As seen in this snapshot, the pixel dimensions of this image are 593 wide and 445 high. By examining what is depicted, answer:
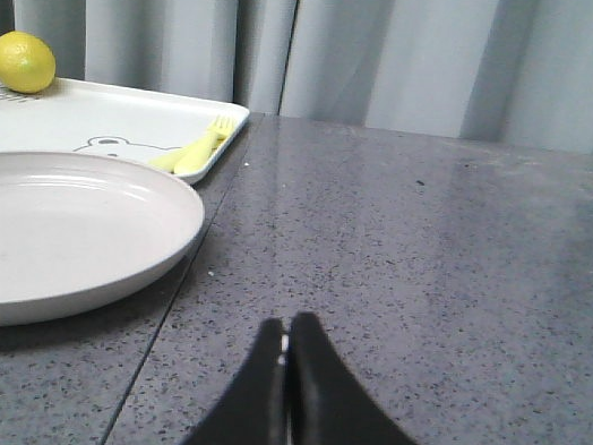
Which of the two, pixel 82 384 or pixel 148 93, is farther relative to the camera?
pixel 148 93

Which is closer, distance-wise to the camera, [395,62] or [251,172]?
[251,172]

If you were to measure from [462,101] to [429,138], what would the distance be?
0.06 metres

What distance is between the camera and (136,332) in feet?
0.85

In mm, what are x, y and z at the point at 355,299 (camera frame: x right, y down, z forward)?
(33, 42, 307)

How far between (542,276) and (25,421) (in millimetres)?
298

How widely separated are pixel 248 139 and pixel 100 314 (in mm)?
351

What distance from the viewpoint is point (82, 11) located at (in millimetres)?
672

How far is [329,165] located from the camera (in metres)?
0.53

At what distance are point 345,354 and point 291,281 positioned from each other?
69mm

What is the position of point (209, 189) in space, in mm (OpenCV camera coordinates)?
(-69, -26, 441)

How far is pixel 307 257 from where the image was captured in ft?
1.14

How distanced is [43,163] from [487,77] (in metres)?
0.48

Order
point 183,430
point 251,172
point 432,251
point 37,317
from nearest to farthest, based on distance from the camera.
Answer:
point 183,430, point 37,317, point 432,251, point 251,172

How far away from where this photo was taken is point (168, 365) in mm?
242

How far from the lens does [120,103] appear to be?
66.7 centimetres

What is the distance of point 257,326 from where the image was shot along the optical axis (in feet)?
0.90

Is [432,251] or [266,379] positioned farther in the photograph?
[432,251]

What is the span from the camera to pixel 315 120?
0.69m

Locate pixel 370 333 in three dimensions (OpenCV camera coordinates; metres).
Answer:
(0.037, 0.055, 0.279)

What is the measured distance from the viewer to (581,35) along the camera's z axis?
613mm

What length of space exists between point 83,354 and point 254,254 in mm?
128

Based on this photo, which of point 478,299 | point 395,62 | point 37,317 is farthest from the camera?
point 395,62
